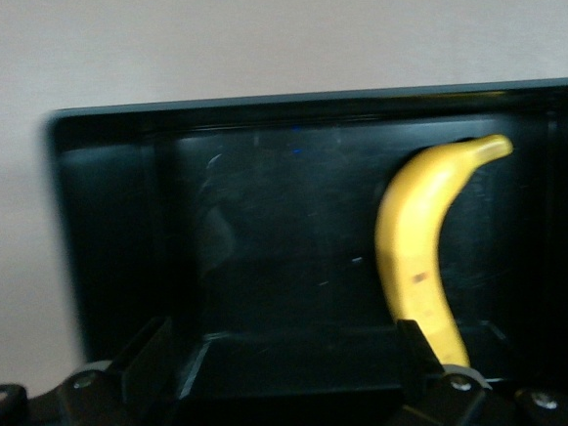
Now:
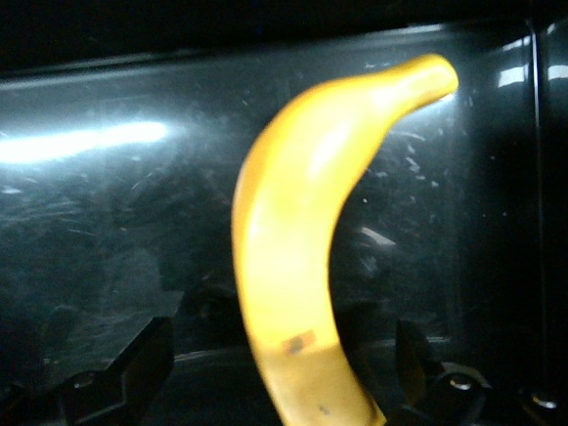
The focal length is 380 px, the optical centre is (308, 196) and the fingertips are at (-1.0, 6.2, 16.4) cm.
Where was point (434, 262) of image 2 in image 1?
[484, 243]
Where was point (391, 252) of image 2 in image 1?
[460, 236]
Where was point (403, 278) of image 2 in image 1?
[465, 252]
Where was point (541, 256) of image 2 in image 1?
[545, 245]
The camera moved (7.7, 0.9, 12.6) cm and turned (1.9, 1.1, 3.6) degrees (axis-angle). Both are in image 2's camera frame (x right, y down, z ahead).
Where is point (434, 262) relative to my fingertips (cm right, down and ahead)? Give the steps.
Same point in image 1: (484, 243)
Lens distortion: small
Without the rotation = (484, 243) rotated by (-1.9, -1.1, -3.6) degrees = (479, 244)
Parallax in x = 479 - 434 = 45 px
Pixels from centre = 479 - 308 = 171 px
Depth = (focal length · move right - pixels from centre · move ahead) / parallax = (380 · 7.7 - 171 · 12.6) / 45 = (2926 - 2154.6) / 45 = 771.4 / 45 = 17.1 cm
Right of the camera = (x - centre x) · depth / focal length = (434 - 308) · 17.1 / 380 = 5.7 cm
Down from the camera = (y - centre y) · depth / focal length = (262 - 196) · 17.1 / 380 = 3.0 cm
From the fingertips = (right, down, depth) - fingertips = (5.7, 3.0, 17.1) - (-1.0, 6.2, 16.4) = (6.7, -3.2, 0.7) cm
Between the fingers? no
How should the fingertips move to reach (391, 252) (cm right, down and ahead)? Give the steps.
Same point in image 1: (460, 236)
Lens distortion: small
Without the rotation = (460, 236) rotated by (-1.9, -1.1, -3.6) degrees = (455, 239)
Parallax in x = 455 - 391 = 64 px
Pixels from centre = 455 - 308 = 147 px
Depth = (focal length · move right - pixels from centre · move ahead) / parallax = (380 · 7.7 - 147 · 12.6) / 64 = (2926 - 1852.2) / 64 = 1073.8 / 64 = 16.8 cm
Right of the camera = (x - centre x) · depth / focal length = (391 - 308) · 16.8 / 380 = 3.7 cm
Down from the camera = (y - centre y) · depth / focal length = (252 - 196) · 16.8 / 380 = 2.5 cm
From the fingertips = (right, down, depth) - fingertips = (3.7, 2.5, 16.8) - (-1.0, 6.2, 16.4) = (4.7, -3.7, 0.4) cm
Between the fingers? no
